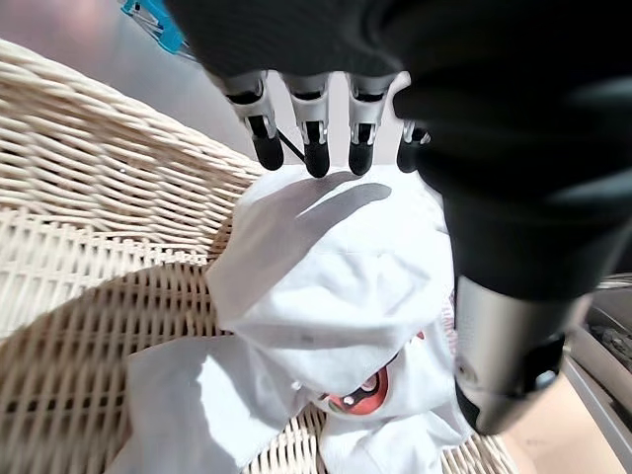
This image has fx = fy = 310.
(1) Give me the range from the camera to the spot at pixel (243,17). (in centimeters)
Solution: 6.2 centimeters.
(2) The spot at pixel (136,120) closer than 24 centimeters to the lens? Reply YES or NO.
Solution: YES.
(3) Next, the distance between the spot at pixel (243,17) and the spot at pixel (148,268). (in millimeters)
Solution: 175 millimeters.
